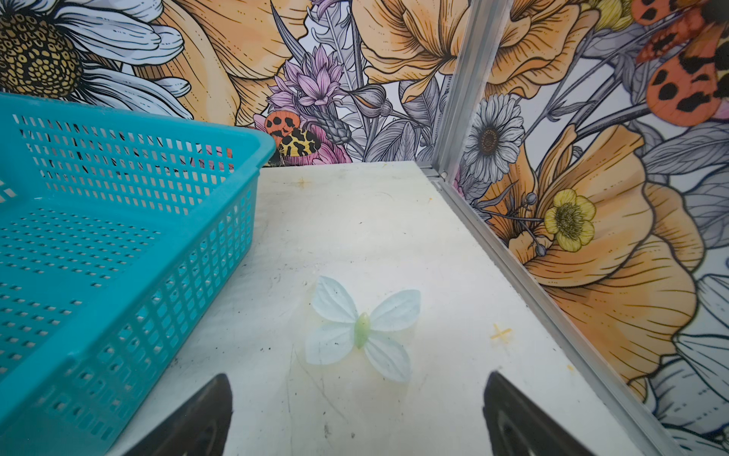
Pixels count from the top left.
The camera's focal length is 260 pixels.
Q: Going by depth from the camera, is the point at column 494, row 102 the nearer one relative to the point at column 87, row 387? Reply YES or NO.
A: NO
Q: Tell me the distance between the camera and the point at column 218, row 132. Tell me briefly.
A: It's roughly 24 cm from the lens.
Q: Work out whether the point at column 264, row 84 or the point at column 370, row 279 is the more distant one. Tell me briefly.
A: The point at column 264, row 84 is farther.
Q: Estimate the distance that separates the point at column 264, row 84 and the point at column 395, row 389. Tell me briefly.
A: Straight line: 39 cm.
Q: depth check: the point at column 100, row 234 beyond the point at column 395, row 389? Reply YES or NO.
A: YES
